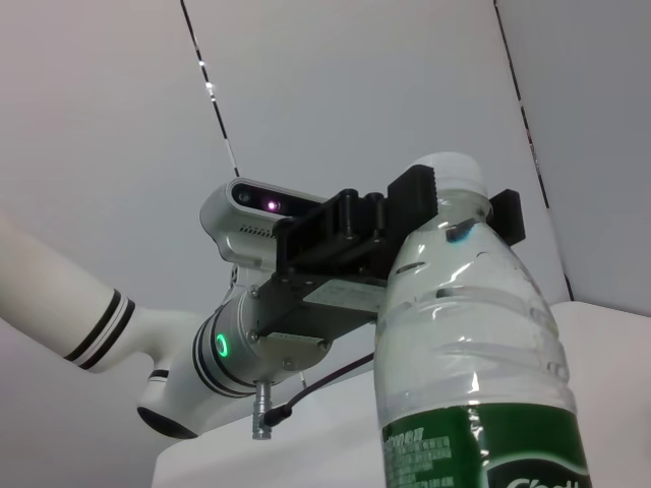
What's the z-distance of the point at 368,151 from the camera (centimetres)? 83.3
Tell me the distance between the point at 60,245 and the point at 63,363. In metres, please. 0.147
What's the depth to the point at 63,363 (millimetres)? 772
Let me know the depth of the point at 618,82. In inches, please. 26.2
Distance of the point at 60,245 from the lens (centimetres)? 76.6
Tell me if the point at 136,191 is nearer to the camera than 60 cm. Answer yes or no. No
